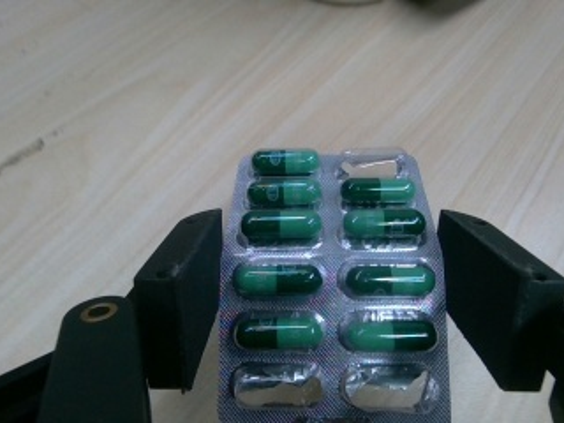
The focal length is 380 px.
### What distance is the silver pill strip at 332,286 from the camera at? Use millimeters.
around 85 millimeters

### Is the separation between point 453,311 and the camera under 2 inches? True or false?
false

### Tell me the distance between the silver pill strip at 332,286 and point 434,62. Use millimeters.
around 161 millimeters

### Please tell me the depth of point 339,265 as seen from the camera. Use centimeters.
around 8.7 centimeters

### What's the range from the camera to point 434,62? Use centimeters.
around 19.6 centimeters

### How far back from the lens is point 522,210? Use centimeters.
around 15.9 centimeters

